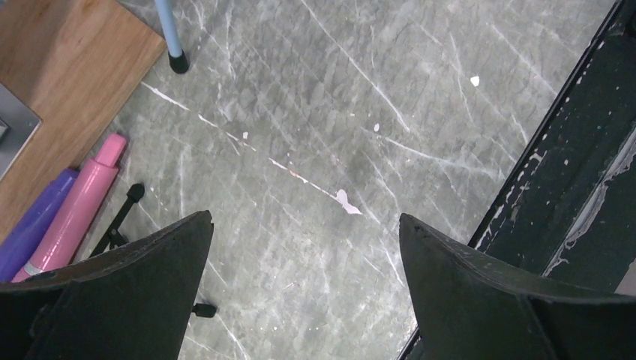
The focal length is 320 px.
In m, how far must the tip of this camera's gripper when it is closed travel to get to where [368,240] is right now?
0.193

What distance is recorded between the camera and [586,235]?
0.953 feet

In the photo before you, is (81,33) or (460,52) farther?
(81,33)

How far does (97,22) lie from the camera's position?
15.29 inches

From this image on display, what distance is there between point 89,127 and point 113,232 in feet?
0.426

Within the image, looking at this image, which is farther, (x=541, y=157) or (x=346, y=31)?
(x=346, y=31)

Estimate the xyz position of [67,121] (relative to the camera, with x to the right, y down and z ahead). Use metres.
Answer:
(-0.301, -0.073, 0.386)

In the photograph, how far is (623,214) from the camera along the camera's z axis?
0.939 ft

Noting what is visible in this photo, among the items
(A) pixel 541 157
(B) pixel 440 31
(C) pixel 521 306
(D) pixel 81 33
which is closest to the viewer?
(C) pixel 521 306

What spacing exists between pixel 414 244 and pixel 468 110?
0.798ft

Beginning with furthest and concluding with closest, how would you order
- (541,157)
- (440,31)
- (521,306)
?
(440,31), (541,157), (521,306)

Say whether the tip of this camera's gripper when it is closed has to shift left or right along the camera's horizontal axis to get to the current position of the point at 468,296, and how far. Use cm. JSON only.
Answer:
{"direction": "right", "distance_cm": 4.4}

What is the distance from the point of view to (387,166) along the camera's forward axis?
1.082 feet

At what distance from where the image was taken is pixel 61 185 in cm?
36.5

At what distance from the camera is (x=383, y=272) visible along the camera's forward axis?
324 mm

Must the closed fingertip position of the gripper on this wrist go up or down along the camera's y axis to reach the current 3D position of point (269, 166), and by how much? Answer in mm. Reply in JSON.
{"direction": "up", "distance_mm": 35}

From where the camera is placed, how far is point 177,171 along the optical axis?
14.59 inches

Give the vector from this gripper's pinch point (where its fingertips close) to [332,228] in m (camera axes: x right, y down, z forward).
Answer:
(0.022, 0.030, 0.186)

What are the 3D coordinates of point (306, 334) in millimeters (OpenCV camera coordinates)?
(-11, 158, 333)

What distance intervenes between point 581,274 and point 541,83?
0.593 ft

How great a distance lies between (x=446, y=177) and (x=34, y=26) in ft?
1.729

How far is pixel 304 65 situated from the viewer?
0.352 metres

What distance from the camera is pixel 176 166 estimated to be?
37.1 cm

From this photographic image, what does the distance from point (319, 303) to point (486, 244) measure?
6.83 inches

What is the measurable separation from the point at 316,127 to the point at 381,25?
0.417 feet

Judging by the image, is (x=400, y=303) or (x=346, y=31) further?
(x=346, y=31)

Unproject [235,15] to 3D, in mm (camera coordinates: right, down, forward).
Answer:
(-94, -192, 371)
